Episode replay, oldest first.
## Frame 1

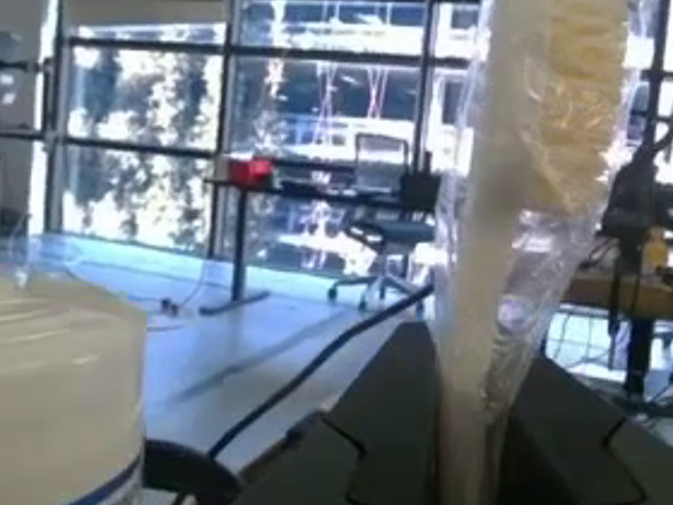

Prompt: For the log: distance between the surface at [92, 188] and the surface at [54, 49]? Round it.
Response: 1.0 m

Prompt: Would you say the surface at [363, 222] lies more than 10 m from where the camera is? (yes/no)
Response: No

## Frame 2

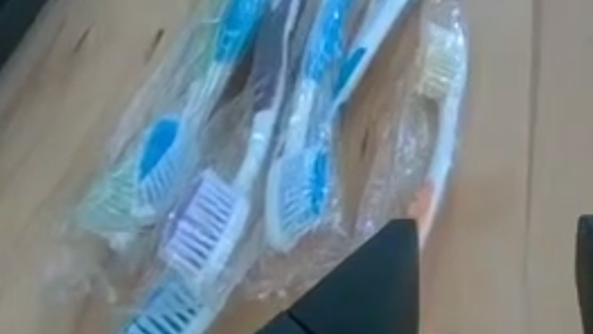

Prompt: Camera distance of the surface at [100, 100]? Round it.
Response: 0.3 m

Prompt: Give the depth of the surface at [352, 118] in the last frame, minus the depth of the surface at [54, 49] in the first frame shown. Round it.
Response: -4.9 m

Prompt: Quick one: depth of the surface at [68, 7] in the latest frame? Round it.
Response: 0.3 m

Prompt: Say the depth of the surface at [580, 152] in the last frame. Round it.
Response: 0.2 m

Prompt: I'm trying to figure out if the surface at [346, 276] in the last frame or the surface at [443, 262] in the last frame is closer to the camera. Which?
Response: The surface at [346, 276] in the last frame

